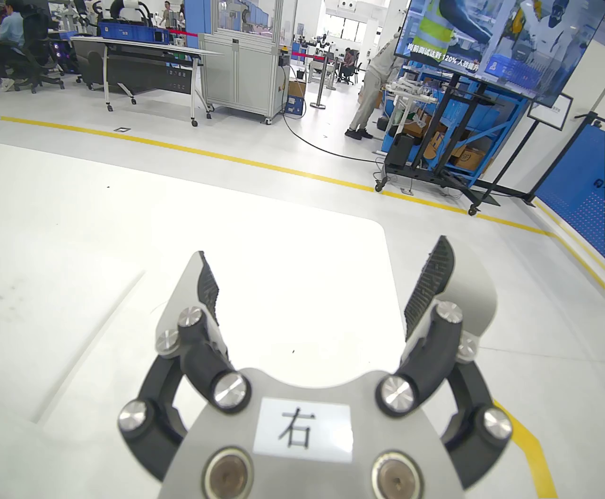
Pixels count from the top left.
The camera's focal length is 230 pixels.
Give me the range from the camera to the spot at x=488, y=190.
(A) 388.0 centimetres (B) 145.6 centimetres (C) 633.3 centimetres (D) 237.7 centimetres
D
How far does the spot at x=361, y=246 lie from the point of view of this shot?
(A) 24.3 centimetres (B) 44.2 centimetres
B
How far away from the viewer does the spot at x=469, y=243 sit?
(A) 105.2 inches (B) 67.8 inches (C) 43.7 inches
B
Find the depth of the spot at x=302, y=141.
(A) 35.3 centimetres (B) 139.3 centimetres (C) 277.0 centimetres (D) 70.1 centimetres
C
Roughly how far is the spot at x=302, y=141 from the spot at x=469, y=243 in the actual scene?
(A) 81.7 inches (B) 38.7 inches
A
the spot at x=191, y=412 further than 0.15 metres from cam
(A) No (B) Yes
B
